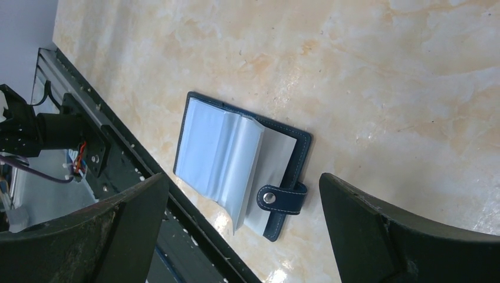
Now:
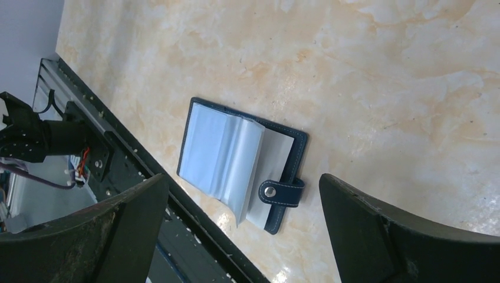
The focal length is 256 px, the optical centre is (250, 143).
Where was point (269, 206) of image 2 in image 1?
[268, 212]
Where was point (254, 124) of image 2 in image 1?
[253, 122]
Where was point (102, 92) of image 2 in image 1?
[99, 85]
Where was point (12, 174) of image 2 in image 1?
[13, 166]
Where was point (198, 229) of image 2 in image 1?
[196, 230]
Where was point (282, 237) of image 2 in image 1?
[282, 245]
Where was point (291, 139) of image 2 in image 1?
[293, 140]
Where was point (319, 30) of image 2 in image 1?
[327, 19]
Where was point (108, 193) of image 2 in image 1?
[105, 188]
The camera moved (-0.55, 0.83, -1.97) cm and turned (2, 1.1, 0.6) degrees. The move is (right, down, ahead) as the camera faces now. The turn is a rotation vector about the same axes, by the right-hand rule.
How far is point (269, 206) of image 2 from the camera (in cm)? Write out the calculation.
Match in image 1: (268, 212)
Lens distortion: small
Without the rotation = (268, 212) rotated by (-2, -1.1, -0.6) degrees = (264, 221)
Disparity in y = 221 − 206 = 15 px
Pixels from centre = 221 − 143 = 78 px
Depth = (focal length × move down − pixels from centre × move ahead) / disparity = (256 × 0.83 − 78 × (-1.97)) / 15 = (212.48 − (-153.66)) / 15 = 366.14 / 15 = 24.4 cm
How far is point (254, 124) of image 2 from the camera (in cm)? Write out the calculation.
Match in image 1: (253, 122)
Lens distortion: small
Without the rotation = (253, 122) rotated by (-2, -1.1, -0.6) degrees = (248, 131)
Disparity in y = 131 − 124 = 7 px, too small to triangulate
Depth ≈ 24.8 cm
